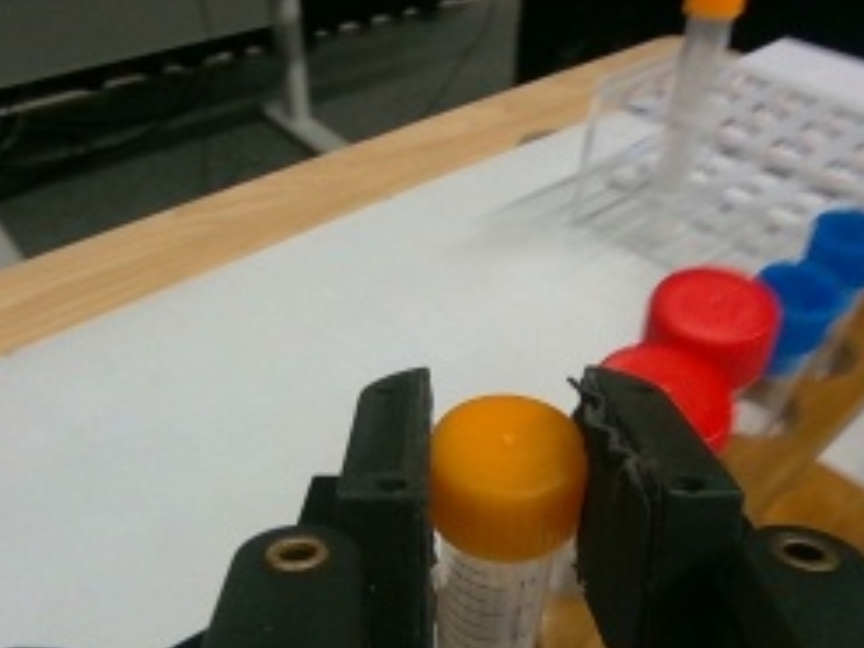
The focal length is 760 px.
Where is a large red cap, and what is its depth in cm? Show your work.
Position in the image: (715, 313)
Edges: (660, 288), (770, 348)
Span in the image = √((770 - 660)² + (348 - 288)²) = 125 px
Real span ≈ 2.0 cm
Distance = focal length × real span / span in the image = 760 × 2.0 / 125 = 12.2 cm
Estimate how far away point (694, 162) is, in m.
0.332
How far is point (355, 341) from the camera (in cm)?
32.1
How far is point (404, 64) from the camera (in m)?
2.189
